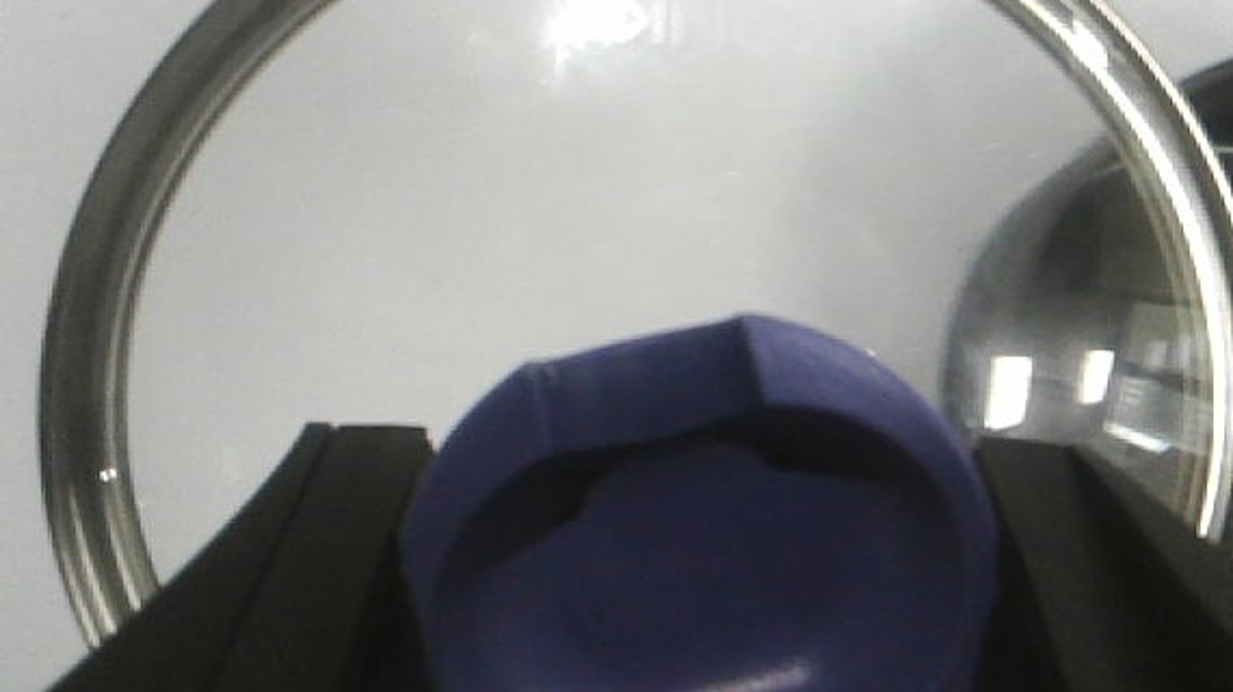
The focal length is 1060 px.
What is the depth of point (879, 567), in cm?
9.6
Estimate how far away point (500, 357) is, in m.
0.326
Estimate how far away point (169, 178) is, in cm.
15.8
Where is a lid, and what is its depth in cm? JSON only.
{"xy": [589, 85], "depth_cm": 32.9}
